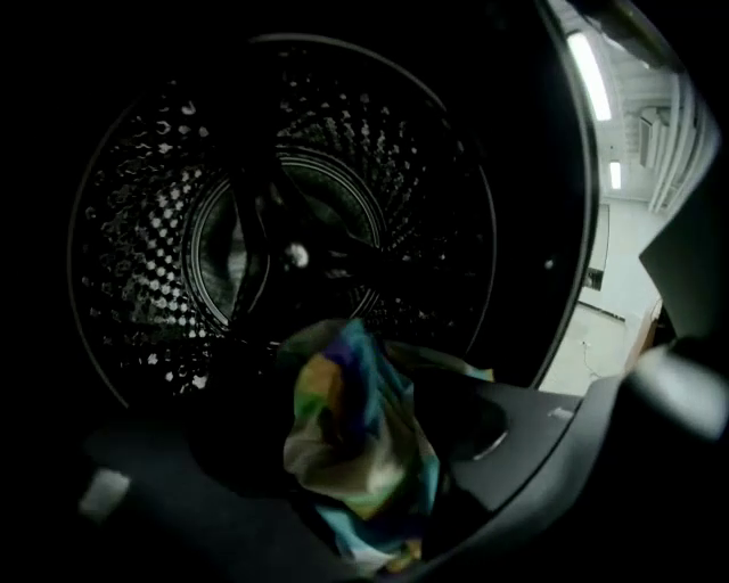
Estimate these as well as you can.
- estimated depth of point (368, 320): 53 centimeters.
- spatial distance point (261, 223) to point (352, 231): 24 centimeters.
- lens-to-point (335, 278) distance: 48 centimeters.
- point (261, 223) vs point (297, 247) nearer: Point (261, 223).
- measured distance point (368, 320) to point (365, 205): 34 centimeters.
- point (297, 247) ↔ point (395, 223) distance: 26 centimeters.
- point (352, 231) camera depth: 47 centimeters.
